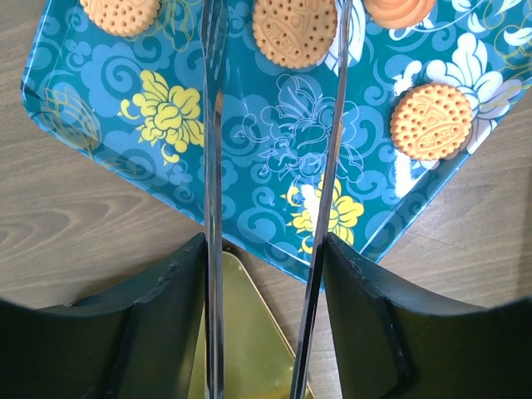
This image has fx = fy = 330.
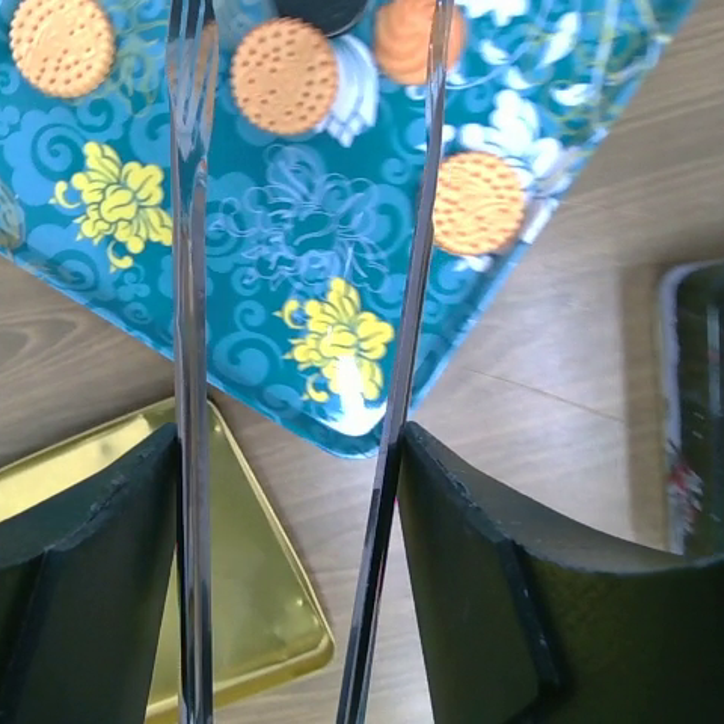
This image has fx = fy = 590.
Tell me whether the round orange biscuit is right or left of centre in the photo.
right
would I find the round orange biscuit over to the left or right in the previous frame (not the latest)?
left
